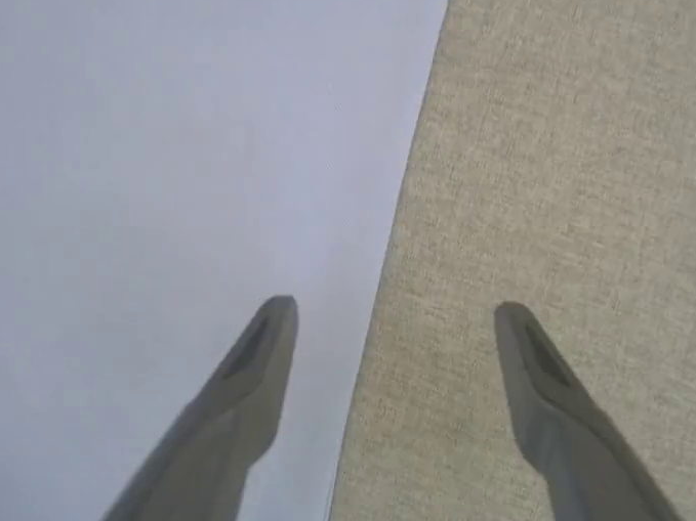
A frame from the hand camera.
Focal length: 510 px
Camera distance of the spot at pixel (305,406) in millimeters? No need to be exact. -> 174
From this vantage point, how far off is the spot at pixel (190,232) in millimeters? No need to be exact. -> 185
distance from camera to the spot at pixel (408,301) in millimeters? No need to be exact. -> 174
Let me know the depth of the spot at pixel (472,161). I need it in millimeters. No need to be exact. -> 178
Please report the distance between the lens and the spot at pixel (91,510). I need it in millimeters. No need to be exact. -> 182
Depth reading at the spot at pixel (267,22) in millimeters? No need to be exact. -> 194
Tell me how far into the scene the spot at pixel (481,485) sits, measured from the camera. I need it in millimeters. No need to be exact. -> 165
